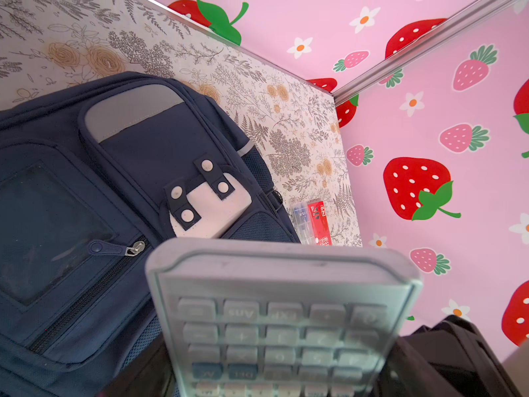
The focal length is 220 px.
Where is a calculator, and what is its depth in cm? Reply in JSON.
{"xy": [281, 319], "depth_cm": 6.8}
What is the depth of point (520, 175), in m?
0.494
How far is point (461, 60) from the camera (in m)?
0.551
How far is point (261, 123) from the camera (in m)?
0.475
